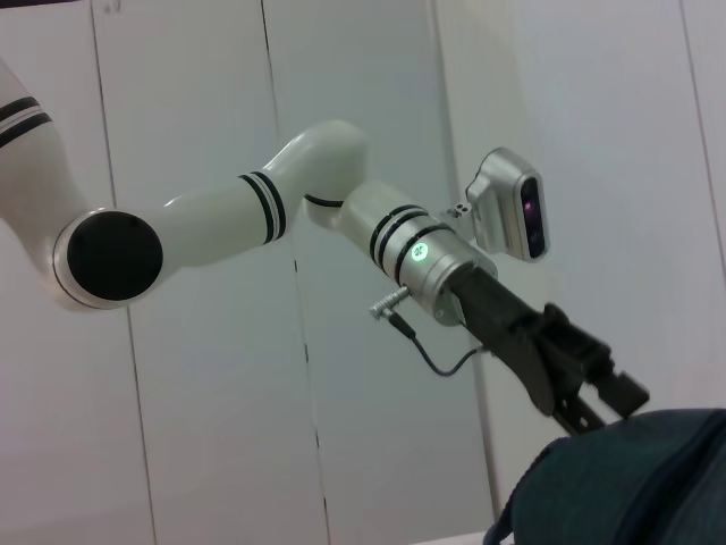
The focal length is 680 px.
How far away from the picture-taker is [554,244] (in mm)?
1008

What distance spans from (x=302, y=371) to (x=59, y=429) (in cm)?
51.5

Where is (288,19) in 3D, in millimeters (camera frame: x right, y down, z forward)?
(-170, -529, 1430)

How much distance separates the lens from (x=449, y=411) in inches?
57.67

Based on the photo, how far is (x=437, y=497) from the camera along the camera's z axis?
1.466 m

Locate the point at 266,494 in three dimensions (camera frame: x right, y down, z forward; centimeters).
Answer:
(-22.2, 46.3, 146.1)

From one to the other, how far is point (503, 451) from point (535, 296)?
0.432m

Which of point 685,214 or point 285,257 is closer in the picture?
point 685,214

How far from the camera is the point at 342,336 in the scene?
1.462 meters

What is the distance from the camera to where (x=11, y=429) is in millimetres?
1436

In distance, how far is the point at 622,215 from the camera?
83.4 centimetres

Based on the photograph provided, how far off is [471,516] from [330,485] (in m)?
0.305

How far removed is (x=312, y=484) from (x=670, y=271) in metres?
0.945

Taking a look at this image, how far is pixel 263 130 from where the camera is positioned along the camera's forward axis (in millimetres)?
1446

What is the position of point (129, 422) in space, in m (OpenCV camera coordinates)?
(-0.505, 0.309, 1.450)

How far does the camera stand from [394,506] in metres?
1.466

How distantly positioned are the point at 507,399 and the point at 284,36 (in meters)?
0.862

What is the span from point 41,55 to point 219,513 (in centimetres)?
102.7

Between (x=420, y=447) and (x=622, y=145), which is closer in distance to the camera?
(x=622, y=145)

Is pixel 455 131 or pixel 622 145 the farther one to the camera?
pixel 455 131

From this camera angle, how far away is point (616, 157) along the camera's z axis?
2.712ft
